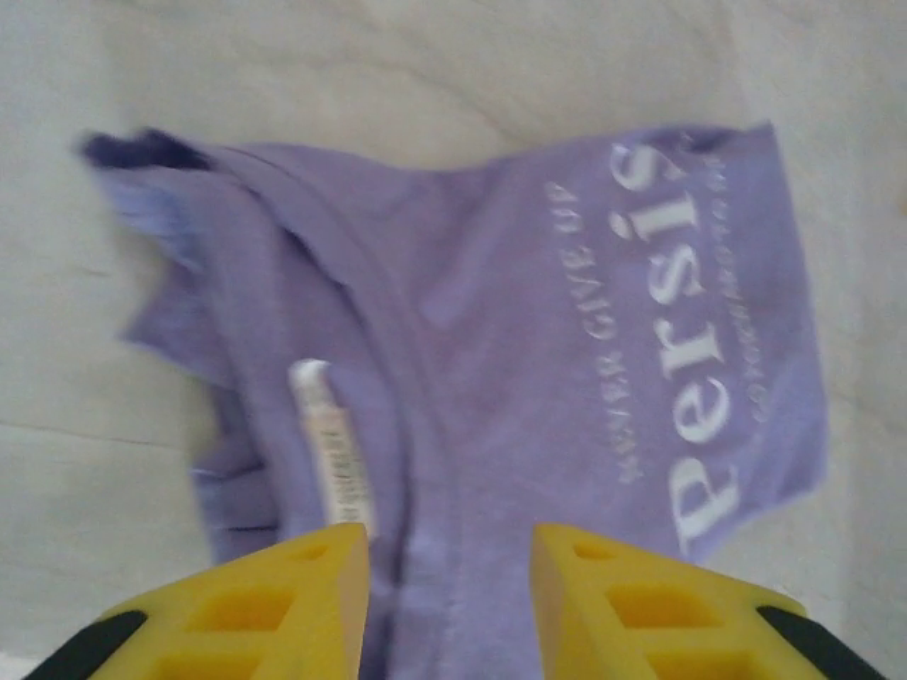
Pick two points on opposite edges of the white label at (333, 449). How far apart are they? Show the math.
Physical size ≈ 1.3 cm
Opposite edges: (314, 455), (356, 444)
Size in pixels = √((356 - 314)² + (455 - 444)²) = 43 px
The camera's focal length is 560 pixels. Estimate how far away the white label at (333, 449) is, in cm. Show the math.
Depth = focal length · physical size / size in pixels = 560 · 1.3 / 43 = 16.9 cm
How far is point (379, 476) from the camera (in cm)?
16.6
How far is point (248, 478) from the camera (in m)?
0.176
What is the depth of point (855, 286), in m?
0.362
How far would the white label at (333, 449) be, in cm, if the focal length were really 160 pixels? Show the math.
Depth = focal length · physical size / size in pixels = 160 · 1.3 / 43 = 4.8 cm
